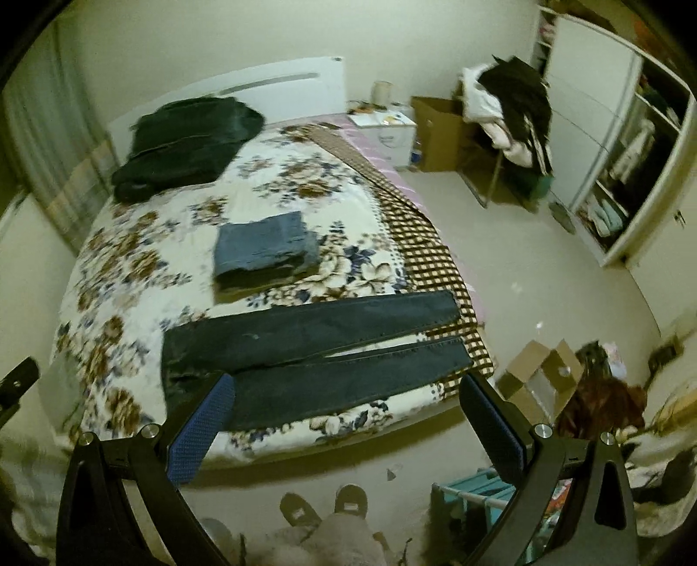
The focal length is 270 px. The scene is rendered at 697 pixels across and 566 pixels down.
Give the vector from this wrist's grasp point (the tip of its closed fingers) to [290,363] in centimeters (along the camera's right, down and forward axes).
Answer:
(-14.9, 14.2, 54.8)

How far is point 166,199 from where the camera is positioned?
1047mm

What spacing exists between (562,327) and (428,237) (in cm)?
117.7

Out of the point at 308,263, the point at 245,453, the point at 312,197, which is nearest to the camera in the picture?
the point at 245,453

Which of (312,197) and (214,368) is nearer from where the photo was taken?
(214,368)

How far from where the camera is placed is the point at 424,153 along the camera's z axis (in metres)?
1.841

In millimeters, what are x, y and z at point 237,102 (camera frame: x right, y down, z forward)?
(-694, -1224, 1267)

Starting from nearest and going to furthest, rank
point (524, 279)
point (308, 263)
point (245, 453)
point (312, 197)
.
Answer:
point (245, 453)
point (308, 263)
point (312, 197)
point (524, 279)

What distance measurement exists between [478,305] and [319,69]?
5.839 ft

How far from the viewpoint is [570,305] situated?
1.336 m

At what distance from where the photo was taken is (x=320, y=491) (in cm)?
83.4

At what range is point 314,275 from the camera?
0.806 metres

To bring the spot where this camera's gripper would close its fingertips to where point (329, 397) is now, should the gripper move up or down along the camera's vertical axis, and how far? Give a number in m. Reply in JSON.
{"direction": "down", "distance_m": 0.217}

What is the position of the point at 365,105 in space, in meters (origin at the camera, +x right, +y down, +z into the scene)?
(0.144, -1.454, 1.669)

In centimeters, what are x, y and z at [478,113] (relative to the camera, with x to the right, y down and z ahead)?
(87.6, -121.0, 132.0)

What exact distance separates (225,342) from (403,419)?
52.9 centimetres

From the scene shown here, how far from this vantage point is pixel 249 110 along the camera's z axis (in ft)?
4.481

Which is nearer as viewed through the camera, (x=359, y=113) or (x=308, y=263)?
(x=308, y=263)

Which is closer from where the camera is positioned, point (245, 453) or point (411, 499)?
point (245, 453)

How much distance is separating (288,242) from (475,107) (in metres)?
1.611

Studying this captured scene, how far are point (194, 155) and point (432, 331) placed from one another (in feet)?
4.383

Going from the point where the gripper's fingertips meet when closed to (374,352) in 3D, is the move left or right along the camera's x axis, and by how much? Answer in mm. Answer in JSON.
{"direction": "right", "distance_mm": 73}

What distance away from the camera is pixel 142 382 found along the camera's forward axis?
603mm

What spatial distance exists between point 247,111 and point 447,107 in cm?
166.3

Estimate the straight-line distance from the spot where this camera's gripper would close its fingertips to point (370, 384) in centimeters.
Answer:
56.2

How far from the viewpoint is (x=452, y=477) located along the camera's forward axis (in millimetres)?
868

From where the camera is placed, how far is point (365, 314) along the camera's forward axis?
737 mm
